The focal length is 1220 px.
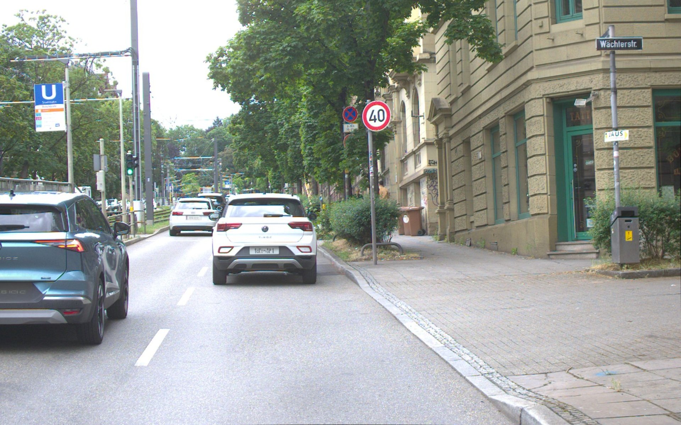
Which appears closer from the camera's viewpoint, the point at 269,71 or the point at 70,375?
the point at 70,375

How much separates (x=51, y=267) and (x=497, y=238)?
61.3 ft

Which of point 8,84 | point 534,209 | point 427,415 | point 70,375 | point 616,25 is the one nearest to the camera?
point 427,415

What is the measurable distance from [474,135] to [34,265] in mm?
21466

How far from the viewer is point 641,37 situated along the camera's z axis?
2280 cm

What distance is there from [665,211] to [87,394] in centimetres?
1189

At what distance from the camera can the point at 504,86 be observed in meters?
27.6

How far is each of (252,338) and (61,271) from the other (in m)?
2.72

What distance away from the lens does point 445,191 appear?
38.5 meters

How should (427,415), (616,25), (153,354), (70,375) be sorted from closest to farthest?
(427,415)
(70,375)
(153,354)
(616,25)

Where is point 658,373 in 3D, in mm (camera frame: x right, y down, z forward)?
(2496, 1283, 9488)

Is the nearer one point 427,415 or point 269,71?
point 427,415

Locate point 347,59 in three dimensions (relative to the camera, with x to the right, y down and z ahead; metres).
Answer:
(0.20, -3.20, 26.34)

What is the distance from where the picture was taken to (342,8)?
23.3 metres

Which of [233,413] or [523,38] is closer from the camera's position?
[233,413]

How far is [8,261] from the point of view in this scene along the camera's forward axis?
1095 cm

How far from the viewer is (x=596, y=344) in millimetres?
11457

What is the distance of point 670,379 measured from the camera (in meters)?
9.20

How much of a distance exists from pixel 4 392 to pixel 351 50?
56.7 ft

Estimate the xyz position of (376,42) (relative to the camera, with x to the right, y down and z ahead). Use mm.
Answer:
(819, -3531, 26037)

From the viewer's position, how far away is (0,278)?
36.0 feet

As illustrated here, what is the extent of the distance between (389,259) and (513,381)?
15366 millimetres

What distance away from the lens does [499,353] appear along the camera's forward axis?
11.4m
